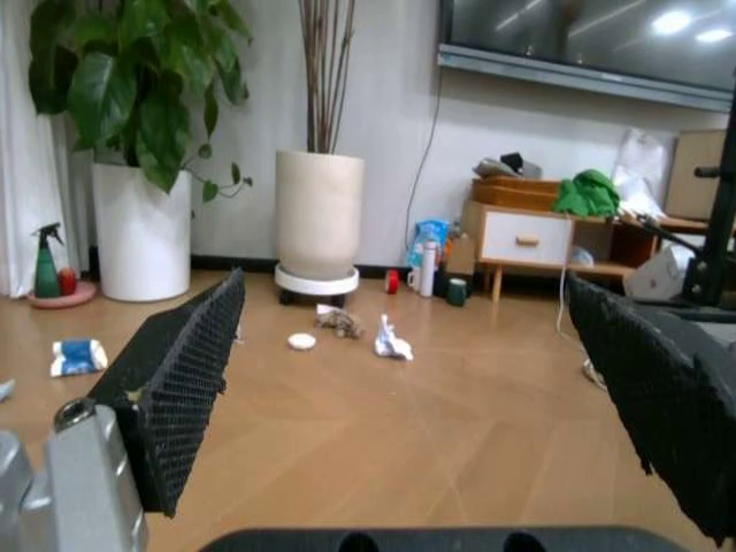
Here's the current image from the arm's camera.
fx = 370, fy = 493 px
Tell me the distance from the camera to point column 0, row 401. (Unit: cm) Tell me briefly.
Close to 86 cm.

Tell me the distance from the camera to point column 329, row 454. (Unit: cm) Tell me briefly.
Close to 81 cm.

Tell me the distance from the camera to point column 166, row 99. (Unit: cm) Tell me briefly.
Close to 134 cm.

